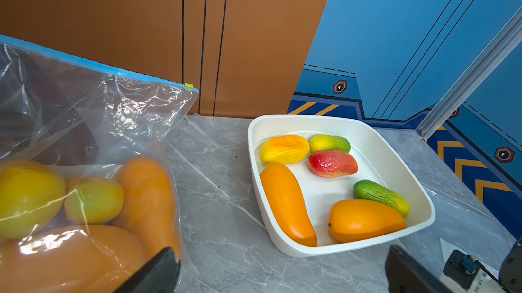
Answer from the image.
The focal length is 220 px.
- offset from gripper axis to the blue zipper strip (centimeters): 25.7 to the left, 3.9 up
- the blue zipper strip distance along gripper axis (centimeters): 22.7
